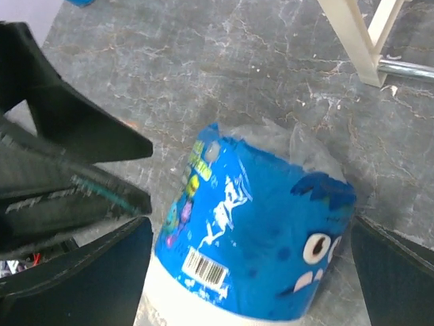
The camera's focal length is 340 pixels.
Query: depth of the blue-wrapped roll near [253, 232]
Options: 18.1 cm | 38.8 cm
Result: 18.1 cm
